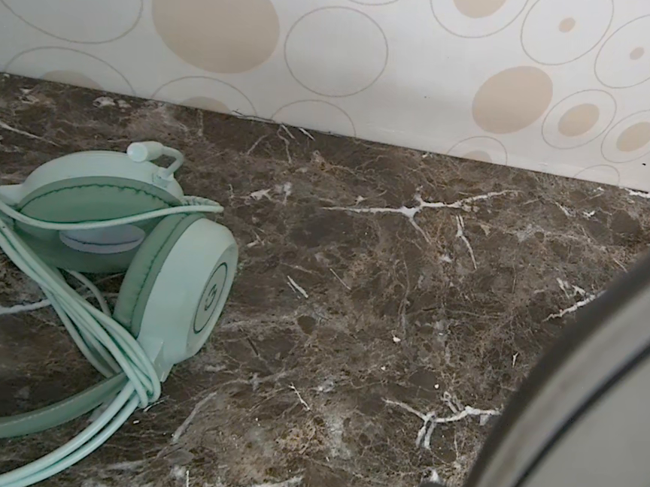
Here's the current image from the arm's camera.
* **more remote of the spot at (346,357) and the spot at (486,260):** the spot at (486,260)
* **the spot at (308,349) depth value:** 0.47 m
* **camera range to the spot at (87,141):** 0.51 m
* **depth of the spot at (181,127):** 0.55 m
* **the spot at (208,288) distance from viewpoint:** 0.40 m
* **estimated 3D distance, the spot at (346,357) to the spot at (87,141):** 0.29 m
